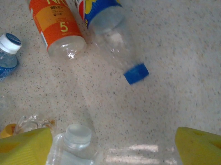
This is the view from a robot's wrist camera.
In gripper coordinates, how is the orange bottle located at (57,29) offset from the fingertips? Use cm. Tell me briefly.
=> Roughly 7.4 centimeters left, 5.9 centimeters up and 12.4 centimeters forward.
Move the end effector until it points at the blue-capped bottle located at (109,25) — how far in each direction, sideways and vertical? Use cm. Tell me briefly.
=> 0.3 centimeters left and 6.3 centimeters up should do it.
